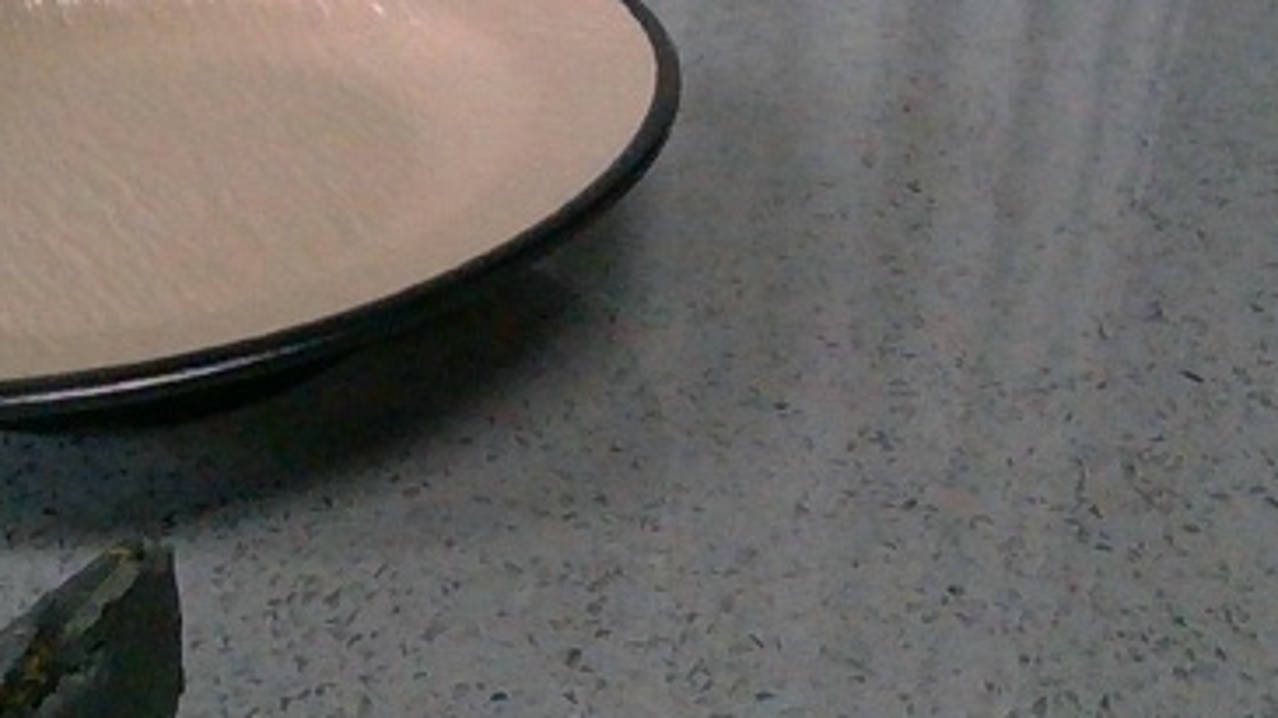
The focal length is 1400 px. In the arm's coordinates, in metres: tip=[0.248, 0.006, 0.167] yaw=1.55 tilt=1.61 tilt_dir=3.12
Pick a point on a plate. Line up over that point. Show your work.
Plate: at (82, 117)
Spot straight below the gripper: below the image
Offset right in the image ≈ -0.131 m
Offset up in the image ≈ 0.222 m
Image right, in the arm's axes = (cos(yaw), sin(yaw)) = (cos(1.55), sin(1.55)) = (0.021, 1.000)
Image up, in the arm's axes = (-sin(yaw), cos(yaw)) = (-1.000, 0.021)
Move = offset right * image right + offset up * image up = -0.131 * (0.021, 1.000) + 0.222 * (-1.000, 0.021) = (-0.225, -0.126) m
Target = tip + move = (0.248, 0.006) + (-0.225, -0.126) = (0.023, -0.120) m
Length of the move = sqrt((-0.225)^2 + (-0.126)^2) = 0.258 m
Lined up to begin with (within 0.02 m)? 0.258 >= 0.02, so no
